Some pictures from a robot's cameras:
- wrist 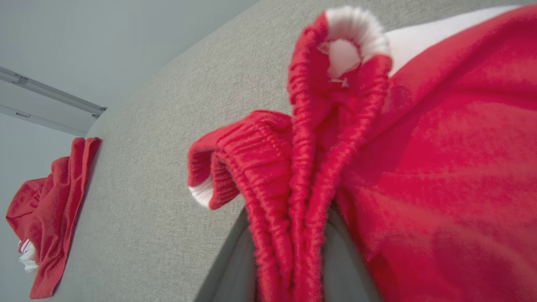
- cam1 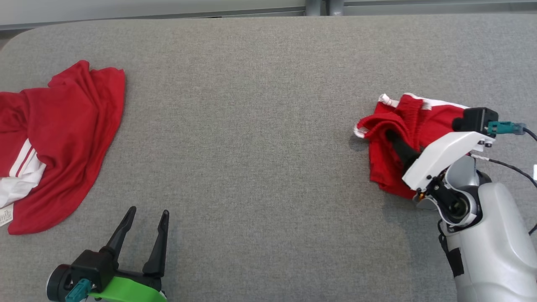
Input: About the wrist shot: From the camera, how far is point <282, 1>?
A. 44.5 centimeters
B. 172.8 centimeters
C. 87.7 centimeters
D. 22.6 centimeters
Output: D. 22.6 centimeters
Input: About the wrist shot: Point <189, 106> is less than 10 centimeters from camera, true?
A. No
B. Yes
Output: A. No
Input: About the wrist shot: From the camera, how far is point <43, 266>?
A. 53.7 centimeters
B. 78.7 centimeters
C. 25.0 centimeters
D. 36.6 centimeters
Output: D. 36.6 centimeters
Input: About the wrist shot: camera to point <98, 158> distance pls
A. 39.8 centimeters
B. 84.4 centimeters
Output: A. 39.8 centimeters
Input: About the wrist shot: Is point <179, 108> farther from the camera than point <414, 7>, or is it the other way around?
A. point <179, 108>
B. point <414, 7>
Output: A. point <179, 108>
